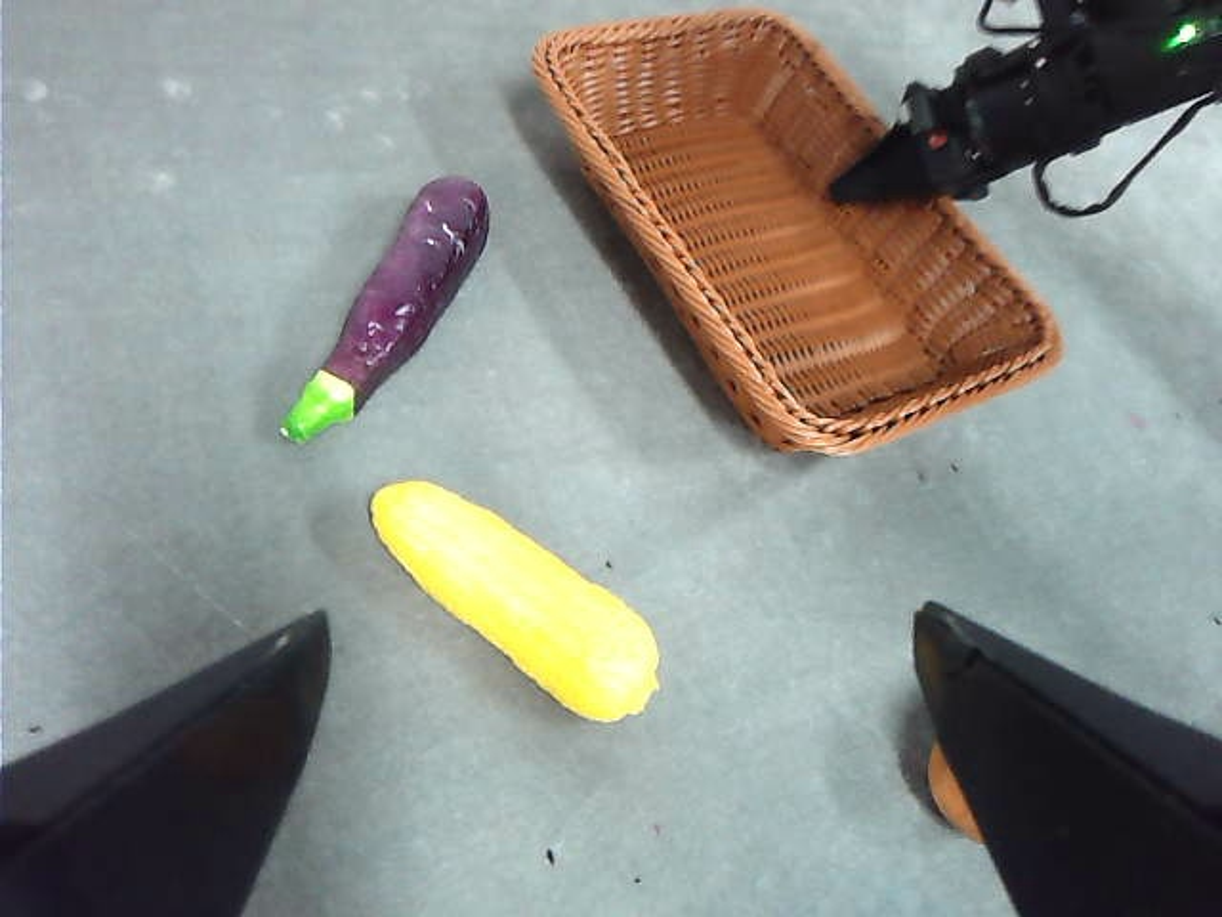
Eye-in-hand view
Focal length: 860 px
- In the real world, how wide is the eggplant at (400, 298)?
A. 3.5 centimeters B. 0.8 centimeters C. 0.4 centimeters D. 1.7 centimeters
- A. 3.5 centimeters
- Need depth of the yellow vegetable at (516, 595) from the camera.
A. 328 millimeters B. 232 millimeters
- A. 328 millimeters
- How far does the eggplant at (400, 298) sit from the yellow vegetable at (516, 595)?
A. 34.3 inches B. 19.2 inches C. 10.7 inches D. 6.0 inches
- D. 6.0 inches
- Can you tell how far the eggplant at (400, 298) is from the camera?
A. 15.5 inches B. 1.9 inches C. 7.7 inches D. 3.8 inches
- A. 15.5 inches
